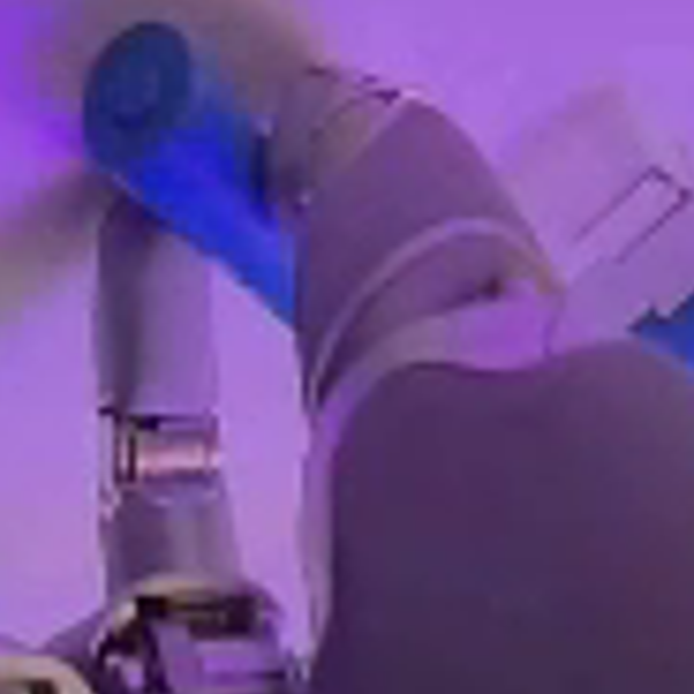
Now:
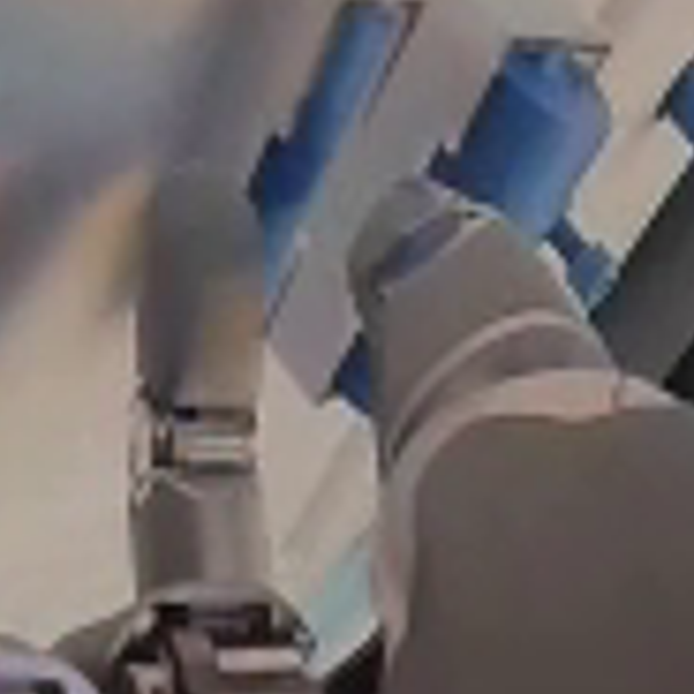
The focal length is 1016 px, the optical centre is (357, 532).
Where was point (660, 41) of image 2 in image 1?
out of view
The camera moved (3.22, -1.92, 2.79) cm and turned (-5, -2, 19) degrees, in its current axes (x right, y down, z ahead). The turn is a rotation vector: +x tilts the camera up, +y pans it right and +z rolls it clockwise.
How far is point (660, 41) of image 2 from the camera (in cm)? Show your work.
In image 1: out of view, so can't triangulate
Depth: about 22.7 cm
